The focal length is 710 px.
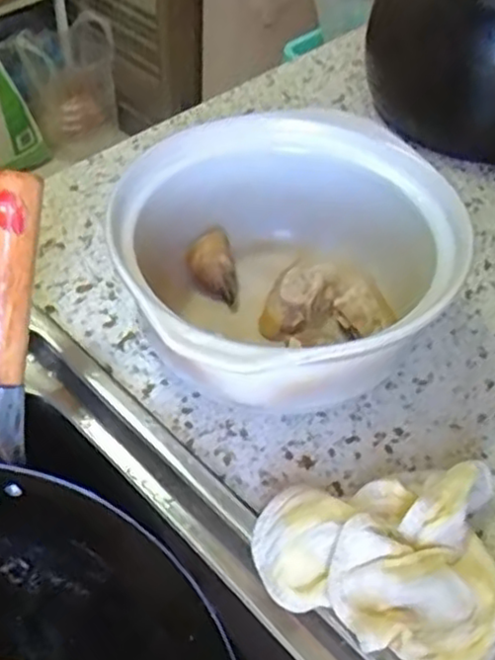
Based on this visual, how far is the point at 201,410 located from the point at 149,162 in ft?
0.516

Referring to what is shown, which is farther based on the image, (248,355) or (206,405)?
(206,405)

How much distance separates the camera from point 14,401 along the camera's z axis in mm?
416

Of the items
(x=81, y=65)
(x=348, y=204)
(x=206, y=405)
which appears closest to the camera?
(x=206, y=405)

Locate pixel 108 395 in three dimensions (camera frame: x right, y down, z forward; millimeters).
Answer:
(-88, 41, 437)

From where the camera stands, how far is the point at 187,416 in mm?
435

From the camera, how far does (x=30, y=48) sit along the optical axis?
1.728 m

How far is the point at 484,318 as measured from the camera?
1.656 ft

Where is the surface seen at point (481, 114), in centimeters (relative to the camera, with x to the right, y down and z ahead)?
(19.2, -17.7, 61.4)

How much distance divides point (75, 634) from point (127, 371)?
18.6 cm

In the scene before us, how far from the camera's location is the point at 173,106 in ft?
5.821

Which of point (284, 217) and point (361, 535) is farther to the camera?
point (284, 217)

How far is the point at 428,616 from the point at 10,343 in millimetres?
265

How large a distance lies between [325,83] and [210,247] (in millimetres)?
308

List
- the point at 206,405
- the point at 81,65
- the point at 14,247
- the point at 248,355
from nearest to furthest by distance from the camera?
1. the point at 248,355
2. the point at 14,247
3. the point at 206,405
4. the point at 81,65

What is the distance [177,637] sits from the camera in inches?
17.17

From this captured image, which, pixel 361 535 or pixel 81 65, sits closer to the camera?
pixel 361 535

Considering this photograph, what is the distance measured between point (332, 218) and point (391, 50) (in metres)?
0.227

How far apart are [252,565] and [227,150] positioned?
27.8cm

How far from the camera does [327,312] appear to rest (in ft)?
1.558

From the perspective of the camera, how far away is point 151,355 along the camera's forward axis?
1.516ft

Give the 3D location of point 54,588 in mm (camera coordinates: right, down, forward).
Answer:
(-132, 178, 466)

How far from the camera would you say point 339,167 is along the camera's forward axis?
479 millimetres
